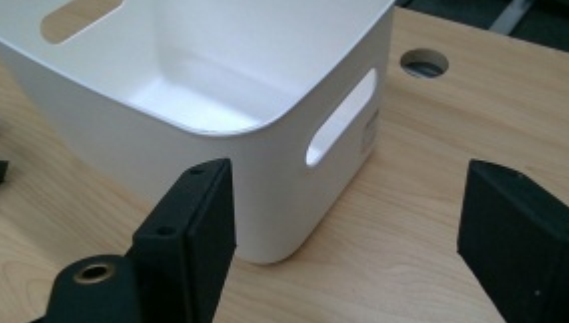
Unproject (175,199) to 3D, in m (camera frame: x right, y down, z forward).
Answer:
(-0.021, 0.007, 0.084)

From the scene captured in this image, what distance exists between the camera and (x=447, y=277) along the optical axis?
29.5 cm

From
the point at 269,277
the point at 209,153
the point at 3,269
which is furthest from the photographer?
the point at 3,269

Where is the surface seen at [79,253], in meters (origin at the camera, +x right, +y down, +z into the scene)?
(-0.157, 0.071, 0.342)

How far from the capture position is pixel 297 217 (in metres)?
0.283

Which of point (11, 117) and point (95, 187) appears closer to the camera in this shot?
point (95, 187)

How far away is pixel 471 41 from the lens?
0.459 meters

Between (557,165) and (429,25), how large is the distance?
221 millimetres

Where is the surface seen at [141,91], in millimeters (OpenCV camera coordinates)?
(-142, -70, 447)

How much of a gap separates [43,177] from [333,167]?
26.8 centimetres

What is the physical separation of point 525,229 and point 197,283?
58 mm

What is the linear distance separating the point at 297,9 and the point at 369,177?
15.0cm

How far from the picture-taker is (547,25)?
1.473 metres

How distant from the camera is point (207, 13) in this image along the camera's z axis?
426mm

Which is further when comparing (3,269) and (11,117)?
(11,117)

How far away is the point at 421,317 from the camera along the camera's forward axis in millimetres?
279

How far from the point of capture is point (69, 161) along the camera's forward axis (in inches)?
16.02

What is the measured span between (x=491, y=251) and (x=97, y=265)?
0.073m

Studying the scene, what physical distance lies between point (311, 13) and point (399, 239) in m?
0.192

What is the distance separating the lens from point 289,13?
367 millimetres

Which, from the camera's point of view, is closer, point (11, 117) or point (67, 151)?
point (67, 151)

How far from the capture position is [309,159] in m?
0.373

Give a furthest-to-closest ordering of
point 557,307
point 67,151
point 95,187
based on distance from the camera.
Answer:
point 67,151
point 95,187
point 557,307
